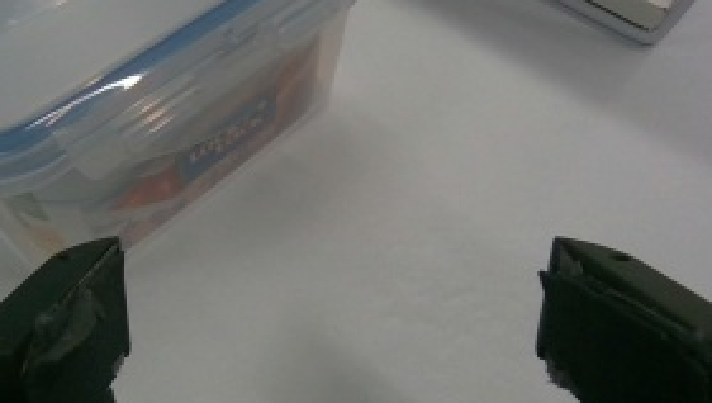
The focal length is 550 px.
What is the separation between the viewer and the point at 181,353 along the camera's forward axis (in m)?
0.14

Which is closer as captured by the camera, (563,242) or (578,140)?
(563,242)

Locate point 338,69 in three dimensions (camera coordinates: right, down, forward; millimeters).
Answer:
(-7, -48, 206)

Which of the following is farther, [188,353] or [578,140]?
[578,140]

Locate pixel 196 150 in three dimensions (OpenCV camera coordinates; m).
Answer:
(-0.043, -0.014, 0.146)

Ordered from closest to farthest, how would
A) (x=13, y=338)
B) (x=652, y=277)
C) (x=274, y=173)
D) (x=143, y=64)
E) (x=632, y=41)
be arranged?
(x=13, y=338)
(x=652, y=277)
(x=143, y=64)
(x=274, y=173)
(x=632, y=41)

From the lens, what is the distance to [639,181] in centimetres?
19.9

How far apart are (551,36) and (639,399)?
180mm

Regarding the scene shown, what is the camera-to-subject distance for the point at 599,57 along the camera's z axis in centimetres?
22.8

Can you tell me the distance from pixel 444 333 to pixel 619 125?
10.7cm

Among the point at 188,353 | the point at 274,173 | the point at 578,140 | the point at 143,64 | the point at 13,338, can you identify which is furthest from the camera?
the point at 578,140

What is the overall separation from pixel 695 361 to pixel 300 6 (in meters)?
0.10

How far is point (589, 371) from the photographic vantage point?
0.288 ft

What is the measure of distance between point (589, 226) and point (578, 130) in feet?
0.13

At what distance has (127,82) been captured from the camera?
0.10 m

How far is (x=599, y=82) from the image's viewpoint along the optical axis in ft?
0.72

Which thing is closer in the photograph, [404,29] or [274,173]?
[274,173]

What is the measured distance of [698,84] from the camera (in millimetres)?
228

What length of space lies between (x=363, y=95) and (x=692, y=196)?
0.378 ft

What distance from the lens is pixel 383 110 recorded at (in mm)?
198

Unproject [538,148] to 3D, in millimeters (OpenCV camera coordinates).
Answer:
(61, -18, 200)

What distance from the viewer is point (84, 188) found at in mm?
121

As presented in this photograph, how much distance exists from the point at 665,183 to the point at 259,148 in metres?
0.14
